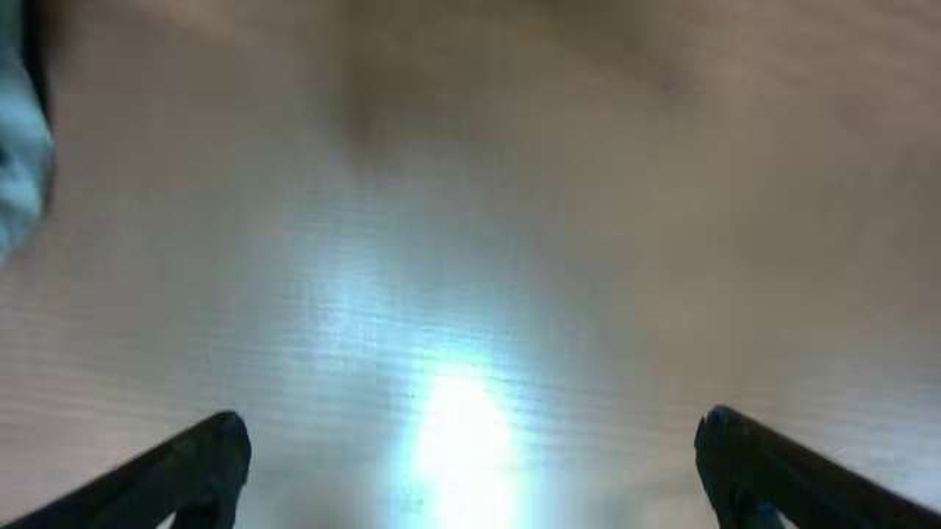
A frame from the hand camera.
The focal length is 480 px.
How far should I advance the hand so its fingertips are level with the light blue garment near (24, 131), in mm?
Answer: 106 mm
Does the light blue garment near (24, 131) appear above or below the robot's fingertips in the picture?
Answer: above
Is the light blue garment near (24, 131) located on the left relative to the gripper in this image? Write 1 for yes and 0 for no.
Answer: 1
